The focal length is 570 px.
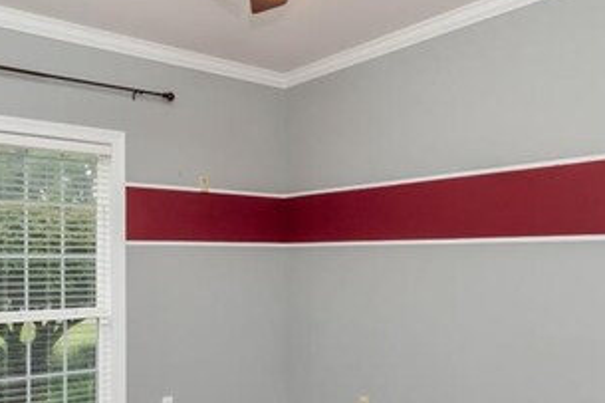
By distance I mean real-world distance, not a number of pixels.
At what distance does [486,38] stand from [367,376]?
2.11 m

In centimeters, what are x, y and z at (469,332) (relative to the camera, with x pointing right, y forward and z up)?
(90, 344, -75)

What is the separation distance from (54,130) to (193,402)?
1.99 m

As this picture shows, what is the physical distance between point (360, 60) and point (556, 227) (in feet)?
5.50

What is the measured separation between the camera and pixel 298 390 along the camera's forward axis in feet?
13.9

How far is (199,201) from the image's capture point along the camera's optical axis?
392 centimetres

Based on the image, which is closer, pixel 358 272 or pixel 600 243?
pixel 600 243

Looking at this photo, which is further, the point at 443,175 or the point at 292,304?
the point at 292,304

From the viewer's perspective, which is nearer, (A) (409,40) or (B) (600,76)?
(B) (600,76)

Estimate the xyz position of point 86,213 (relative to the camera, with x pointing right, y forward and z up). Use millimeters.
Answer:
(-1327, 3362, -67)

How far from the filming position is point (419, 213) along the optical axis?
3706mm

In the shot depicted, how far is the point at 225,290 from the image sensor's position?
4.00 meters

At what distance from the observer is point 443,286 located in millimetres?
3572

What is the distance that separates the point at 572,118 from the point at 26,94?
284 centimetres

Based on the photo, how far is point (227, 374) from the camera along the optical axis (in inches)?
155

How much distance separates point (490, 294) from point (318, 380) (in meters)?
1.38

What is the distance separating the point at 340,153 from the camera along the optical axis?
13.8 ft

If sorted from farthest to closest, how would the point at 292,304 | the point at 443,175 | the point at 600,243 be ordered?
the point at 292,304
the point at 443,175
the point at 600,243

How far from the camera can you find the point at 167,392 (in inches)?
141

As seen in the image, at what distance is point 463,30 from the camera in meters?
3.67

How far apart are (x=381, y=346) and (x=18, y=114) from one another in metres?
2.65

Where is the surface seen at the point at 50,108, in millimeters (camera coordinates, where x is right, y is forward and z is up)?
(-1471, 3216, 551)

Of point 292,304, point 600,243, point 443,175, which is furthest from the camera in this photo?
point 292,304
